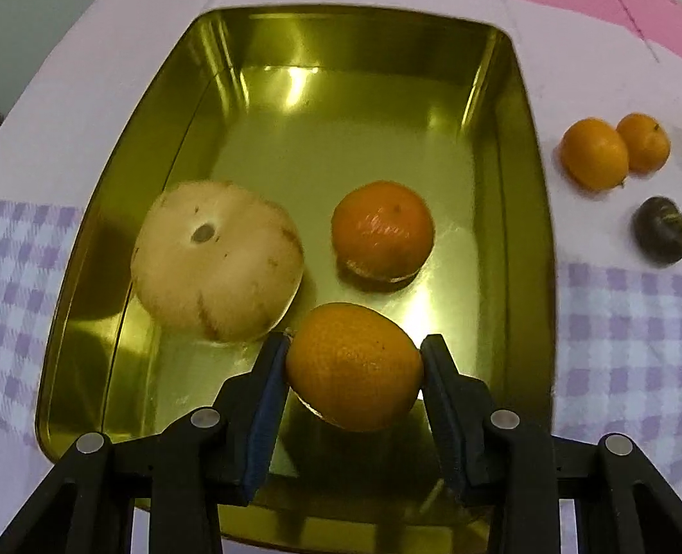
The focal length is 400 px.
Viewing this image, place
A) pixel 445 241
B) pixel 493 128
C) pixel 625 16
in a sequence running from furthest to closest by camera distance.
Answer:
pixel 625 16
pixel 493 128
pixel 445 241

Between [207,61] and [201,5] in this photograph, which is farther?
[201,5]

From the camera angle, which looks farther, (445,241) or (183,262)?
(445,241)

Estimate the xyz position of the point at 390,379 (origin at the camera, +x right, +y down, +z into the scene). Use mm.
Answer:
(12, 26, 99)

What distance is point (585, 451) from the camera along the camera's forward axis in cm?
6.9

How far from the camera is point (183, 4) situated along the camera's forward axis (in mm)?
256

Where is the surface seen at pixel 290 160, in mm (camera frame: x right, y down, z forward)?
(-26, -59, 193)

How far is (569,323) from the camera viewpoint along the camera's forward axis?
161 millimetres

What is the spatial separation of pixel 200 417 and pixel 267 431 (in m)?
0.016

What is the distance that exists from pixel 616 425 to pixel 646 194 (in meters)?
0.137

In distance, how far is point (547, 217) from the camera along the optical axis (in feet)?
0.412

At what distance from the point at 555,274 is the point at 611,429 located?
0.095 meters

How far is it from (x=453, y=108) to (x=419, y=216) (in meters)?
0.096

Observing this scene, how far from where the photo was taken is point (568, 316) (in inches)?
6.38

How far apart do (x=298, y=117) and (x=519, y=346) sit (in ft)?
0.526

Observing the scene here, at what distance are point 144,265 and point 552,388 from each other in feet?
0.458

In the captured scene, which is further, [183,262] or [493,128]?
[493,128]

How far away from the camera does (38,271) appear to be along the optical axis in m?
0.178

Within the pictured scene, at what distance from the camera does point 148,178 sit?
17.2cm

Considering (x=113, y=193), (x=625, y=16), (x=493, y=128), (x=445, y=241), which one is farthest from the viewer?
(x=625, y=16)

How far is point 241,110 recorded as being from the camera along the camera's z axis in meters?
0.206

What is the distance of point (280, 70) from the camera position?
8.50 inches

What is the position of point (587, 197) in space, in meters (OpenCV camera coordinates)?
(0.135, -0.041, 0.182)
